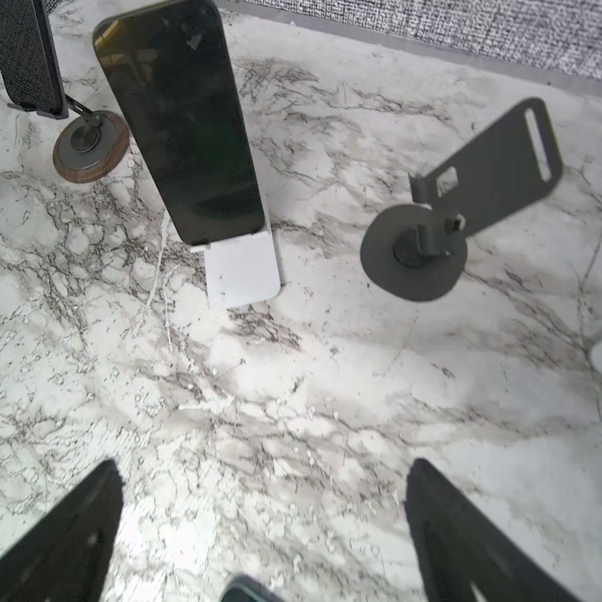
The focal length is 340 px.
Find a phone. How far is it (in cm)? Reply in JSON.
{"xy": [159, 46], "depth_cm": 18.4}
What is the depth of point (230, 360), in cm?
28.8
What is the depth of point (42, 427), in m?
0.30
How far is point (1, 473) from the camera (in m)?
0.29
